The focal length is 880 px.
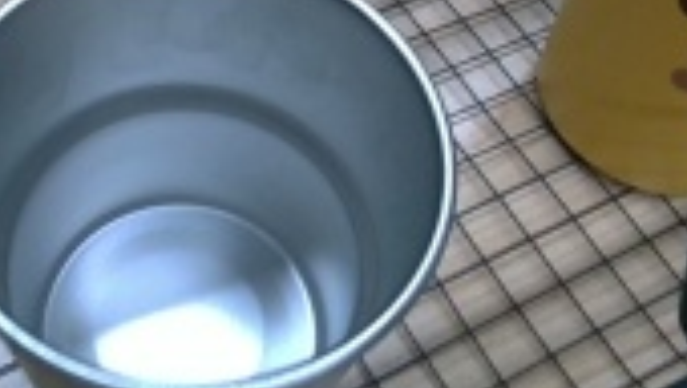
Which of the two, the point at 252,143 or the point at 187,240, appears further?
the point at 187,240

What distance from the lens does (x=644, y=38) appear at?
0.197 meters

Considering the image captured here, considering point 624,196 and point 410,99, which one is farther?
point 624,196

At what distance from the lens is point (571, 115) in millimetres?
230

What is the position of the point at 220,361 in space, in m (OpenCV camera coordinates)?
(-0.028, 0.037, 0.198)

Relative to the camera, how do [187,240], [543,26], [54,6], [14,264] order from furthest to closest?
1. [543,26]
2. [187,240]
3. [14,264]
4. [54,6]

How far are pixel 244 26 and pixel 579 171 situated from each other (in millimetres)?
113

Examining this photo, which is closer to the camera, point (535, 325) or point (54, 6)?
point (54, 6)

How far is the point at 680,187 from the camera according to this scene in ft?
0.761

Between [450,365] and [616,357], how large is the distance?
0.127ft

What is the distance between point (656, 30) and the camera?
193 mm

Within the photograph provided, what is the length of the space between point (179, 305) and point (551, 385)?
8.5cm

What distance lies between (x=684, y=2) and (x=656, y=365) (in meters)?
0.085

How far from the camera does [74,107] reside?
0.165 meters

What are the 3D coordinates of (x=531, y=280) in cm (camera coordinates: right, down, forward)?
(4.3, 2.0, 22.4)

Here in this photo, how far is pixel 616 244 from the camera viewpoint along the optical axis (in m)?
0.233

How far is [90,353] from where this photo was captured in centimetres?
19.2

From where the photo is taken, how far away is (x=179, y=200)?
0.209 m

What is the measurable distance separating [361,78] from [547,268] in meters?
0.091

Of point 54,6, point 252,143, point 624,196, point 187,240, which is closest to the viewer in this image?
point 54,6

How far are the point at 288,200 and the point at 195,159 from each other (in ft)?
0.074

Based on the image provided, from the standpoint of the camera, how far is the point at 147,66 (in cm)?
16.8

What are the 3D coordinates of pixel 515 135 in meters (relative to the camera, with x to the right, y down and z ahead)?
(0.043, -0.016, 0.241)
